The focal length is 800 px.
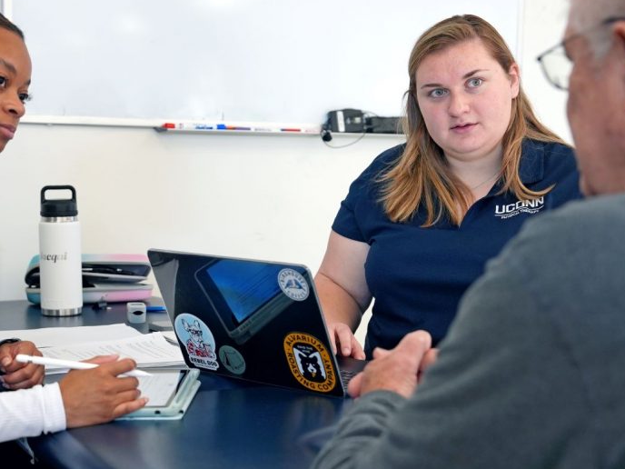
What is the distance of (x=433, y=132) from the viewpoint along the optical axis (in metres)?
1.74

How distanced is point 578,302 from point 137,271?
5.59 feet

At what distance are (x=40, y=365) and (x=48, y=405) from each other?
0.26m

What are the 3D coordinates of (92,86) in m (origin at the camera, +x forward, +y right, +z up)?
(2.36, -0.66, 0.44)

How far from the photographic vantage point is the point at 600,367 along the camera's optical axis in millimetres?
538

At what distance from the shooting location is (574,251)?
546 millimetres

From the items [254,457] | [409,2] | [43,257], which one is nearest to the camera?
[254,457]

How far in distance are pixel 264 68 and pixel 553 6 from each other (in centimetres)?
115

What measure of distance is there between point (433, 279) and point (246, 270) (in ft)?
1.89

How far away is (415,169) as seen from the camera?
177cm

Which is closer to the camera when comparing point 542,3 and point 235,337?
point 235,337

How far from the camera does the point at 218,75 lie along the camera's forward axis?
8.34ft

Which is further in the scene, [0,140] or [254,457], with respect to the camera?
[0,140]

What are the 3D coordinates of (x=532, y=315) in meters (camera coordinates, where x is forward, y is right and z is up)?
(0.54, 0.15, -0.05)

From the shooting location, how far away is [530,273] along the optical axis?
547 mm

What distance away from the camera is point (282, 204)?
107 inches

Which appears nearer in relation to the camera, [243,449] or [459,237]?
[243,449]

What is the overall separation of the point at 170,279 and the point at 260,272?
19 cm

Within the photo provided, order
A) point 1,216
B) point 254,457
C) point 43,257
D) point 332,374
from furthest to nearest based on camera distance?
1. point 1,216
2. point 43,257
3. point 332,374
4. point 254,457

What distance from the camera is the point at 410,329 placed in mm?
1616

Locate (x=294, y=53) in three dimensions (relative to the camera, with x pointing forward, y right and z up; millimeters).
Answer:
(2661, -60, 603)

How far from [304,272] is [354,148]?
5.84 feet

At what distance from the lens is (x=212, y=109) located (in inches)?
100
